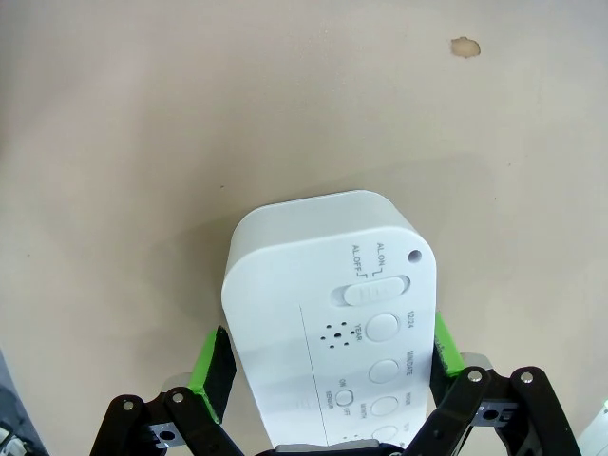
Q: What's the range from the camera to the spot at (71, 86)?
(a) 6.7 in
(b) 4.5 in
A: (b) 4.5 in
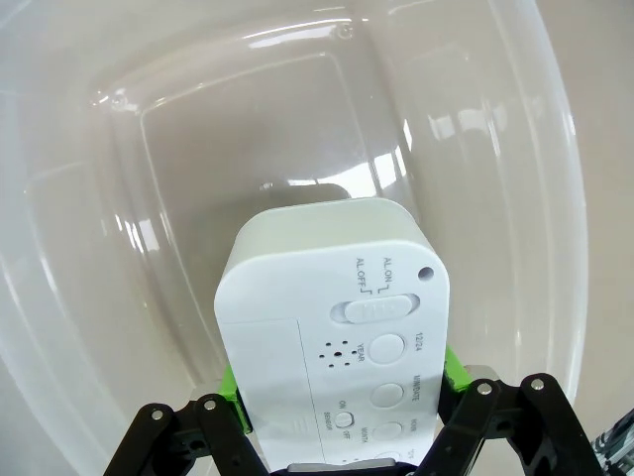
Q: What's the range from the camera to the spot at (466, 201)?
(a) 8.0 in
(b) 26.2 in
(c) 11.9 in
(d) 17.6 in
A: (a) 8.0 in
